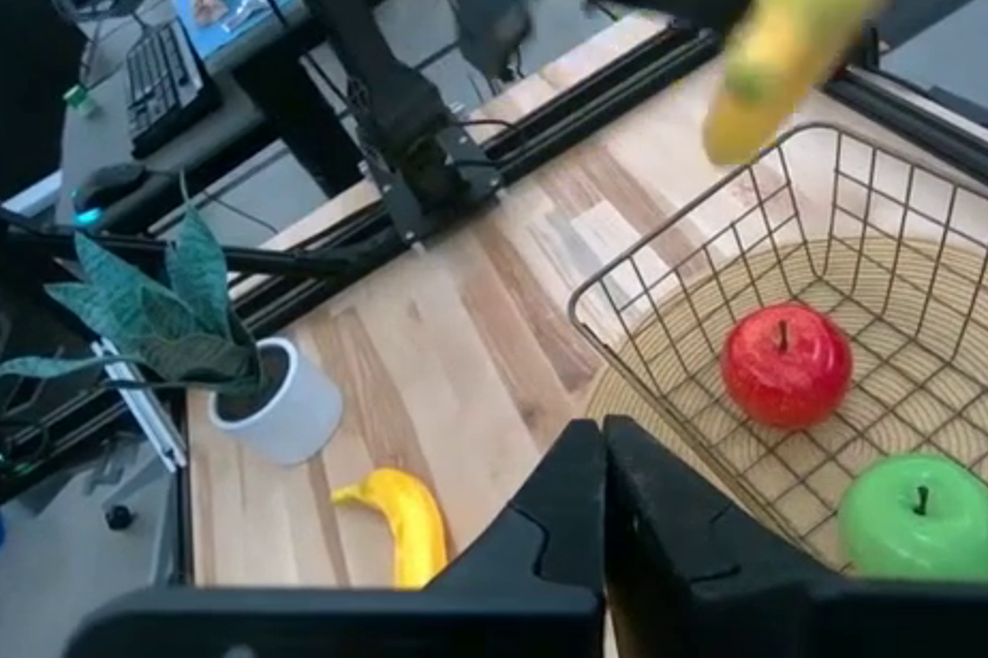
How much is the width of the red apple seen at (788, 355)? Roughly is fine. -> 0.08 m
For the green apple seen at (920, 515) and the red apple seen at (788, 355), which is farther from the camera? -> the red apple
